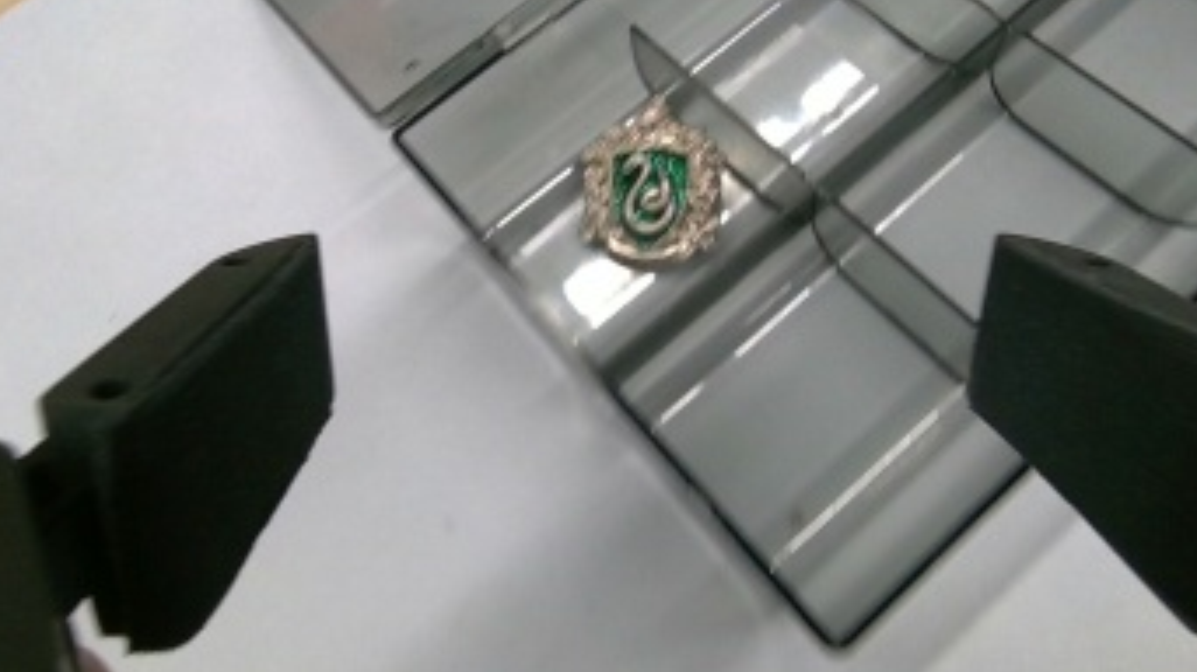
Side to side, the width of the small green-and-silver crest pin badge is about 3 cm.
